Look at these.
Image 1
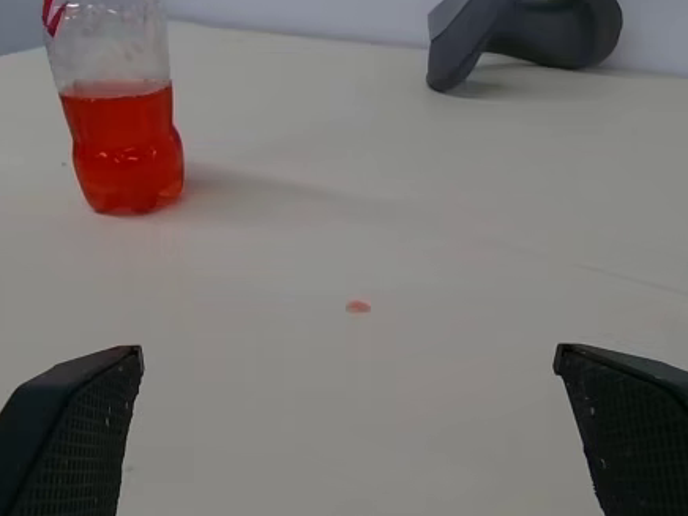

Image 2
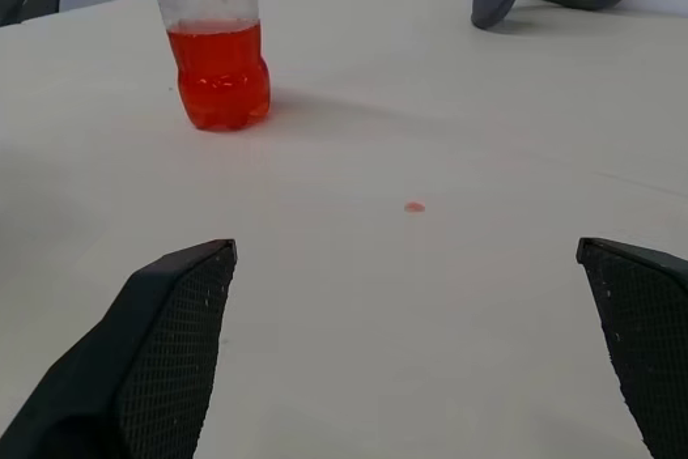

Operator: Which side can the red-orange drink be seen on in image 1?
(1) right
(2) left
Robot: (2) left
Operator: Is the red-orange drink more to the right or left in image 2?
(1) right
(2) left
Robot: (2) left
